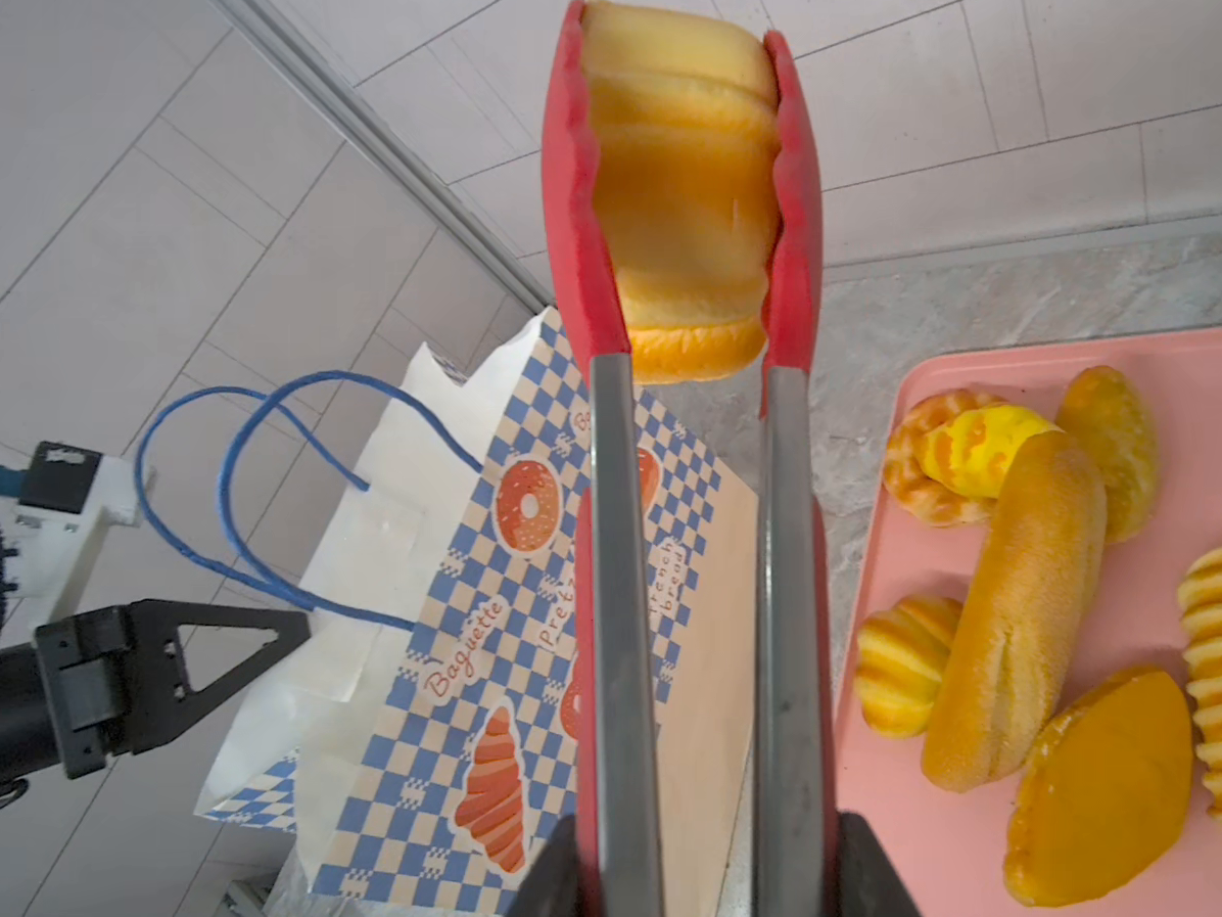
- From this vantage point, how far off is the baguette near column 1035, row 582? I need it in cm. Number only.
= 35.5
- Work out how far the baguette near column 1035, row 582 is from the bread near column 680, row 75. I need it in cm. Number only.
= 31.0
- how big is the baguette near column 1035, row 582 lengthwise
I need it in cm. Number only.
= 18.6
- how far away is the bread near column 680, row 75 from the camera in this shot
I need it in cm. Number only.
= 13.3
